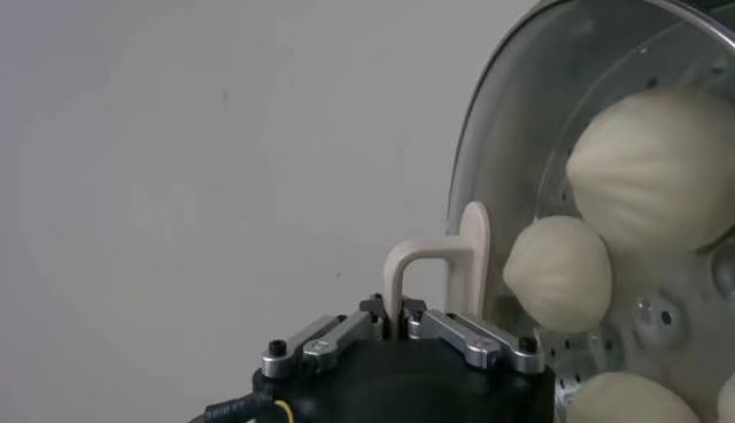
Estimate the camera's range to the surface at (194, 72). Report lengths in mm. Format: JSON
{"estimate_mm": 452}
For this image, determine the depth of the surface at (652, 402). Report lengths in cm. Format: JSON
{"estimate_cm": 17.3}
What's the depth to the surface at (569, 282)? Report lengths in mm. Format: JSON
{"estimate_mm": 224}
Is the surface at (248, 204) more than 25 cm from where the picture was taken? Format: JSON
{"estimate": true}
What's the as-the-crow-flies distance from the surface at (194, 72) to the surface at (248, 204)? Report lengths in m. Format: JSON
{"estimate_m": 0.169}
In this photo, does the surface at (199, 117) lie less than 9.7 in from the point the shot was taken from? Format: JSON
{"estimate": false}
